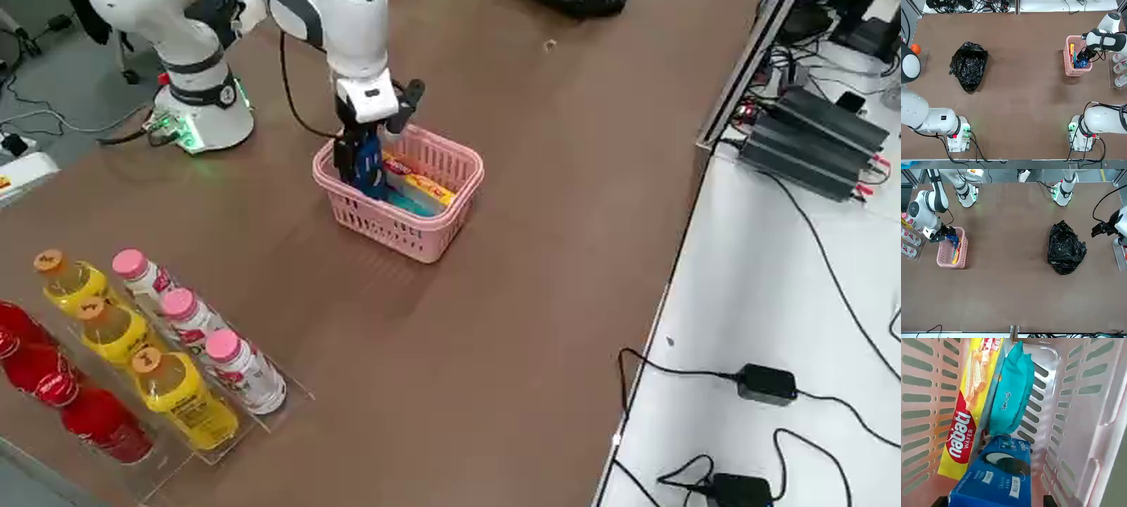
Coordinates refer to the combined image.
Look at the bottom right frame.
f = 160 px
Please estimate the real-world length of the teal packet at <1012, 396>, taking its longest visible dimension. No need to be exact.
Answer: Estimated 11 cm.
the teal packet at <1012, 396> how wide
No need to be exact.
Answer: Somewhere near 5 cm.
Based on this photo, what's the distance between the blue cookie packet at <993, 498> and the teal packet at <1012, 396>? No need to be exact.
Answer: Best guess: 14 cm.
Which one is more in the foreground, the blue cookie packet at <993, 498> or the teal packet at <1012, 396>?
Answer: It looks like the blue cookie packet is nearer.
